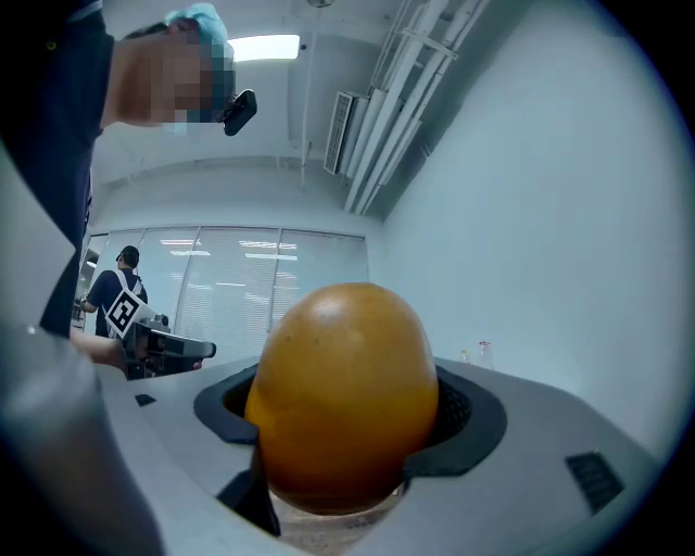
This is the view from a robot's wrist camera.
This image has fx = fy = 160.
viewer distance to the surface at x=332, y=191: 2.4 m
the surface at x=378, y=268 range from camera: 2.1 m
the surface at x=316, y=184 depth from viewpoint: 2.4 m
the surface at x=442, y=251 distance to camera: 1.2 m
